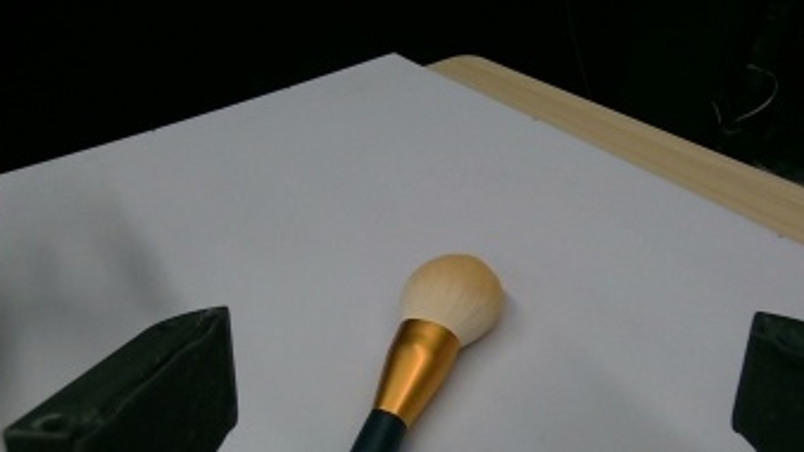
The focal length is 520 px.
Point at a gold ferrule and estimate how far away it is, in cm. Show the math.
Location: (424, 350)
Edge pixels: (392, 411), (436, 324)
Size in pixels = √((436 − 392)² + (411 − 324)²) = 97 px
Real size ≈ 4.3 cm
Depth = focal length × real size / size in pixels = 520 × 4.3 / 97 = 23.1 cm
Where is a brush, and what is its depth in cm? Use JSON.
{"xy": [453, 296], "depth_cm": 23.5}
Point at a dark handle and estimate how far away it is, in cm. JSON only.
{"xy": [379, 441], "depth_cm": 19.8}
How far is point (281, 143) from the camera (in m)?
0.405
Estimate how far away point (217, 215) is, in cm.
33.9
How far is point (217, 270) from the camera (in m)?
0.300
